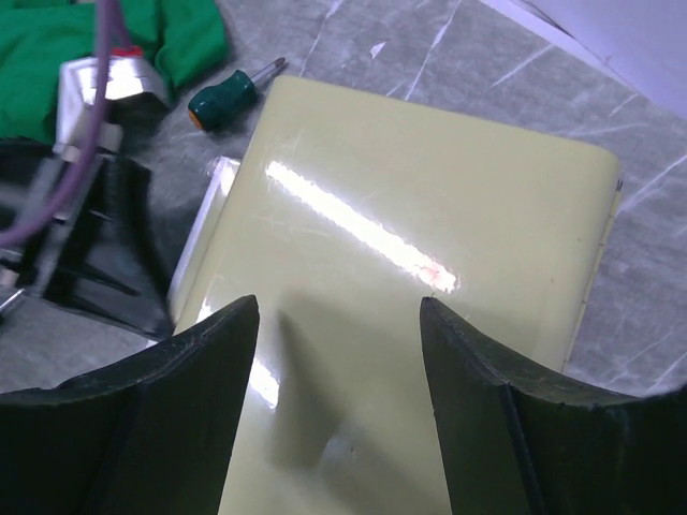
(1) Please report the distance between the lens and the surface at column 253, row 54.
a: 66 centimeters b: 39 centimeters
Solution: b
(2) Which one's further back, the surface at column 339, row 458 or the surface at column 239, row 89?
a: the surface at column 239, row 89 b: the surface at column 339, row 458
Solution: a
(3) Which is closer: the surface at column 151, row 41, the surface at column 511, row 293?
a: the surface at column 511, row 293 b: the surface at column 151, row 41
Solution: a
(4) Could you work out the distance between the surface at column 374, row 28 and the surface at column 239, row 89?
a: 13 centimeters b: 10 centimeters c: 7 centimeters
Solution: a
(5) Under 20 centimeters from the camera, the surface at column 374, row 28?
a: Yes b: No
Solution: b
